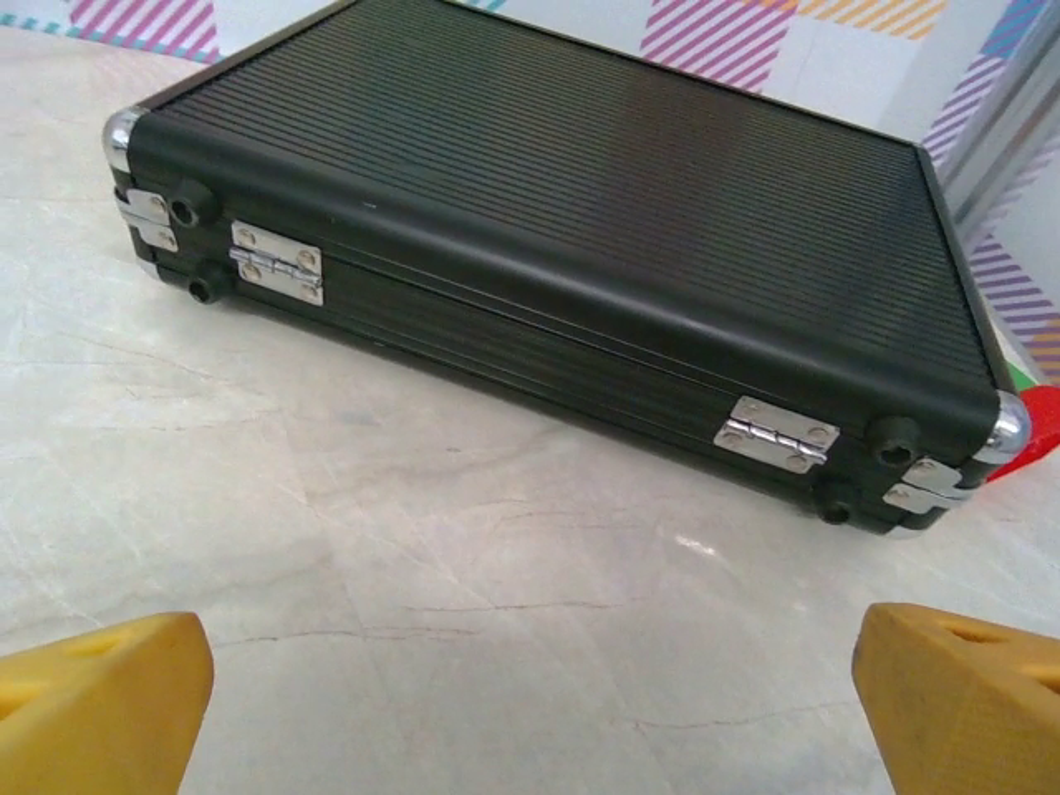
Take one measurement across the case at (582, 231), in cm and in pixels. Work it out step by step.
Actual size ≈ 28.5 cm
Endpoints: (170, 88), (1008, 380)
Apparent size = √((1008 − 170)² + (380 − 88)²) = 887 px
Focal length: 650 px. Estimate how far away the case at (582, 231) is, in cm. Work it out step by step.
Depth = focal length × actual size ÷ apparent size = 650 × 28.5 ÷ 887 = 20.9 cm
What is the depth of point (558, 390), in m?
0.218
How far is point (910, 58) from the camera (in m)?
0.416
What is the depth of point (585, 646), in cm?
18.3
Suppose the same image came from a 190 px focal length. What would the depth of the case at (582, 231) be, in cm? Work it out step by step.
Depth = focal length × actual size ÷ apparent size = 190 × 28.5 ÷ 887 = 6.1 cm
